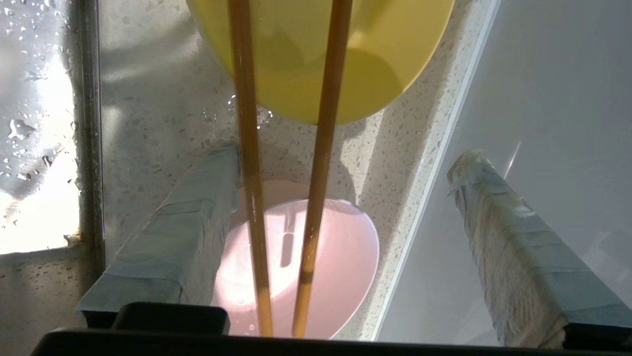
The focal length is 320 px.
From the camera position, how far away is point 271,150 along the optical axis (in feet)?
0.621

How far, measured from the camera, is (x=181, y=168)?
6.48 inches

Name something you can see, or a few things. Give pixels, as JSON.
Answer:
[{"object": "grey panel", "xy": [543, 74]}, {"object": "sink wall", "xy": [30, 123]}, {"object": "yellow-green bowl", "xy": [380, 59]}, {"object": "pale pink bowl", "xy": [340, 262]}]
